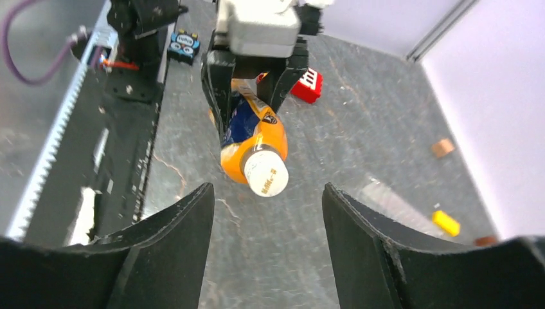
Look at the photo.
Of the statements the white cap at (x=265, y=170) is nearer or the yellow block at (x=441, y=219) is nearer, regarding closeness to the lens, which one holds?
the white cap is nearer
If this image loads line by line from the bottom up, which of the yellow block at (x=441, y=219) or the bottle at (x=254, y=143) appears on screen first?
the yellow block
Always grabbing the leftmost remaining item in view, which of the white cap at (x=265, y=170) or the yellow block at (x=441, y=219) gets picked second?
the yellow block
If a flashlight at the bottle at (x=254, y=143) were aimed straight at the yellow block at (x=441, y=219), which way across the photo would its beam point, right or left?
right
If you rescaled a life-size picture of the white cap at (x=265, y=170) to the real size of the bottle at (x=254, y=143), would it get smaller?
no
For a product photo, which of the bottle at (x=254, y=143) or the white cap at (x=265, y=170) would need the bigger light tent?
the bottle
